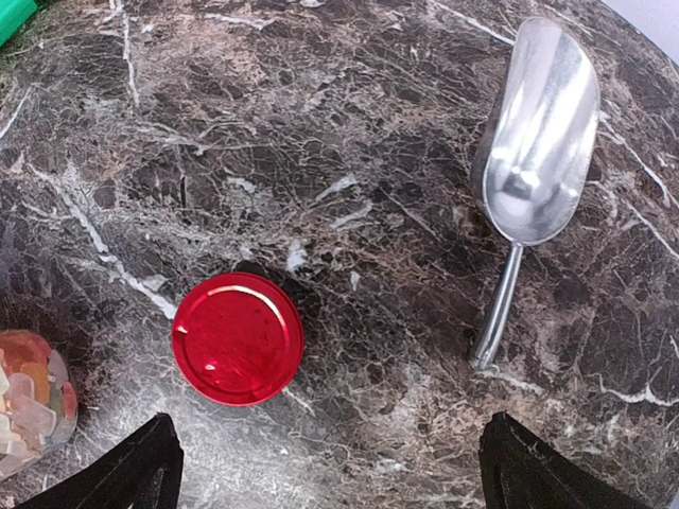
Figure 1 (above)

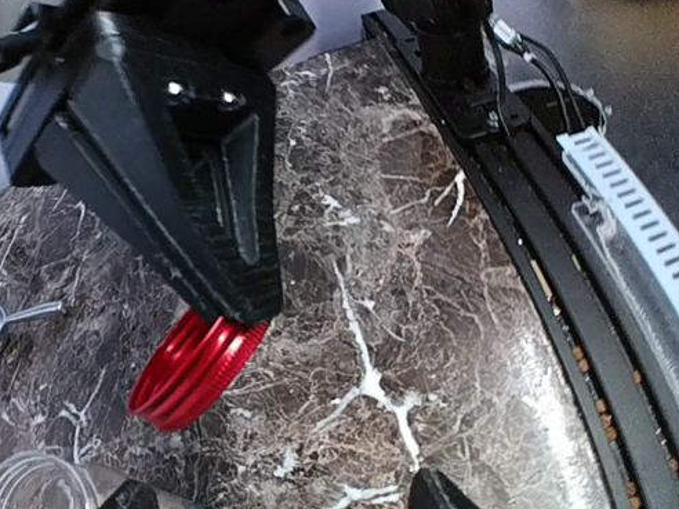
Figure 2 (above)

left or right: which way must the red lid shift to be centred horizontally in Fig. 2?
right
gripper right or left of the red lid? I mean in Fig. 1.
right
